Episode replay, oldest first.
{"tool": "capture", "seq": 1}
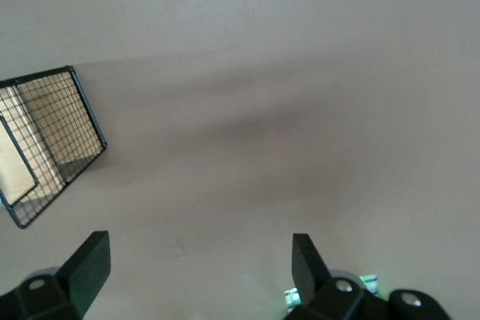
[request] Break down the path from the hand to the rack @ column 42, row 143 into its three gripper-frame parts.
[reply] Left by 23 cm, then up by 1 cm, then forward by 25 cm
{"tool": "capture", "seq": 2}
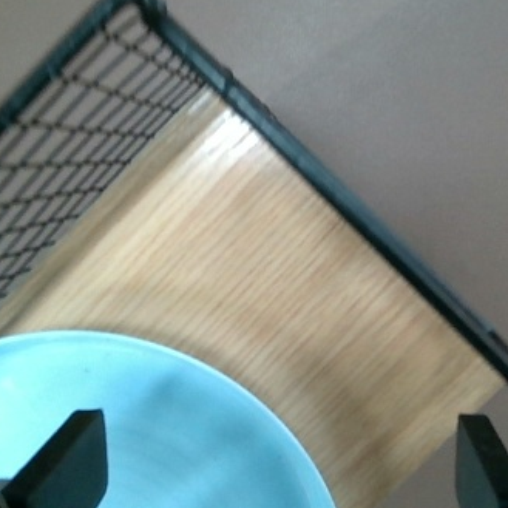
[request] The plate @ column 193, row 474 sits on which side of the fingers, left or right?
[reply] Left
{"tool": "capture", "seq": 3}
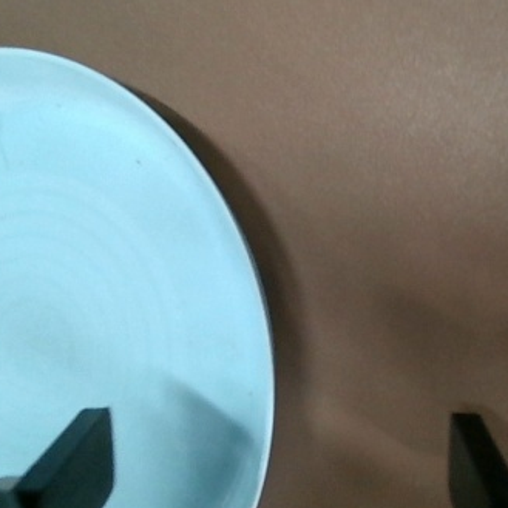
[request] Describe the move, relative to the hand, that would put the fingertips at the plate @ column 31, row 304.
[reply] Left by 8 cm, then up by 3 cm, then forward by 3 cm
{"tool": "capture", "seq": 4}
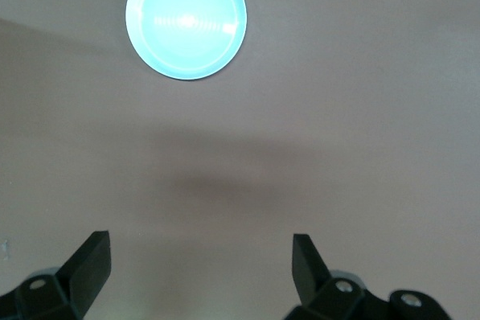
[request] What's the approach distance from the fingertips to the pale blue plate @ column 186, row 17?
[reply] Roughly 35 cm
